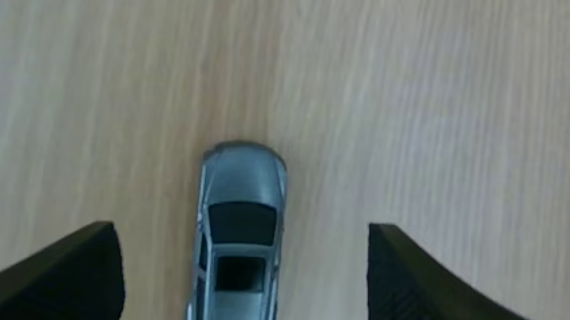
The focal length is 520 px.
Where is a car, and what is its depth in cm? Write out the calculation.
Position in the image: (233, 307)
Edges: (195, 253), (278, 262)
Size in pixels = √((278 − 195)² + (262 − 253)²) = 83 px
Real size ≈ 2.4 cm
Distance from the camera = focal length × real size / size in pixels = 520 × 2.4 / 83 = 15.0 cm
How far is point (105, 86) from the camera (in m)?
0.16
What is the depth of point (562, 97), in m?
0.19
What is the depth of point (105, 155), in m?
0.16
